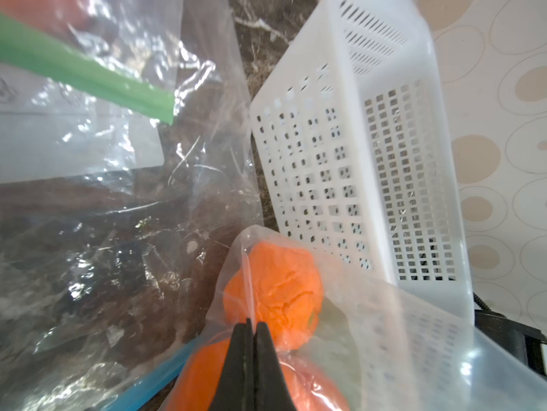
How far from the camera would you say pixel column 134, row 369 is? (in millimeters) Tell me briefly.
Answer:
Pixel column 134, row 369 sits 125 mm from the camera.
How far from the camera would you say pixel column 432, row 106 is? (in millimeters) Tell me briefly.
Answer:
Pixel column 432, row 106 sits 284 mm from the camera.
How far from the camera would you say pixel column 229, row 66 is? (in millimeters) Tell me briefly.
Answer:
Pixel column 229, row 66 sits 195 mm from the camera.
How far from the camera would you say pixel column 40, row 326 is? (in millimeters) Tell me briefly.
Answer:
Pixel column 40, row 326 sits 97 mm from the camera.
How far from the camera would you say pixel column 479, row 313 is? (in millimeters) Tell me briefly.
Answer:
Pixel column 479, row 313 sits 358 mm from the camera.
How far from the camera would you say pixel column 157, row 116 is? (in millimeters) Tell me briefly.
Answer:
Pixel column 157, row 116 sits 92 mm from the camera.
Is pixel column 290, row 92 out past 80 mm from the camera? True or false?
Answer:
True.
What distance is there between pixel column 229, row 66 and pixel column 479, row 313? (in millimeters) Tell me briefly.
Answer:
The Euclidean distance from pixel column 229, row 66 to pixel column 479, row 313 measures 446 mm.
